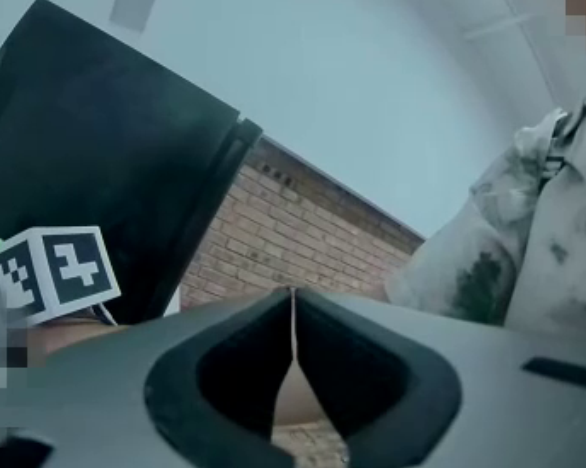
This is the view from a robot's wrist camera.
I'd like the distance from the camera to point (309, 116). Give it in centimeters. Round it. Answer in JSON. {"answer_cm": 110}
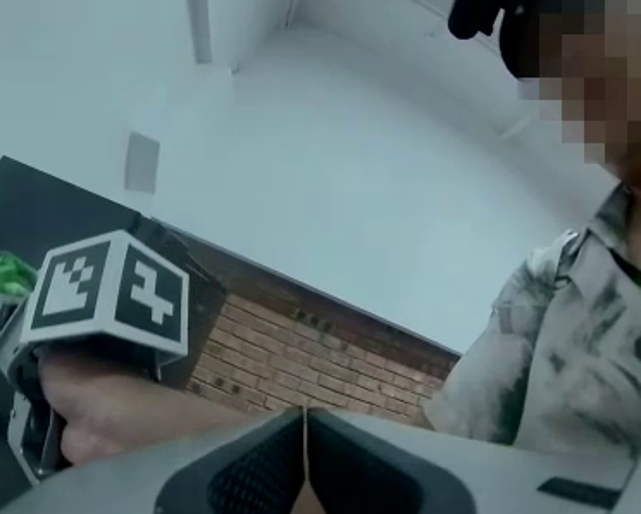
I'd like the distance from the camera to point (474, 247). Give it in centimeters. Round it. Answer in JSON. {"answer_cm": 133}
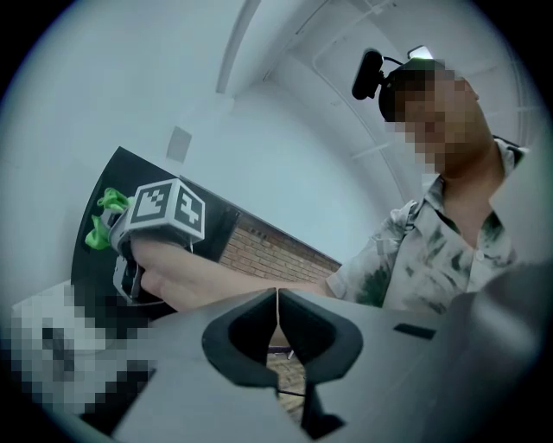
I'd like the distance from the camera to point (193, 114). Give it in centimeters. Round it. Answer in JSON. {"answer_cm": 67}
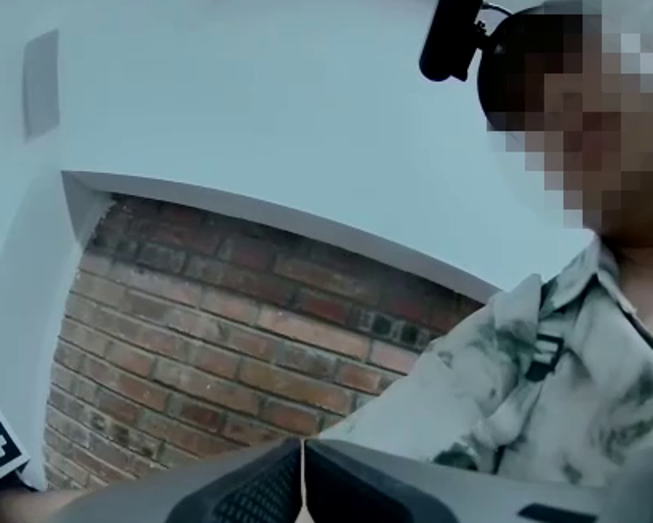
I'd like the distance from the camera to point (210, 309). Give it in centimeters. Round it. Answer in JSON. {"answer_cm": 45}
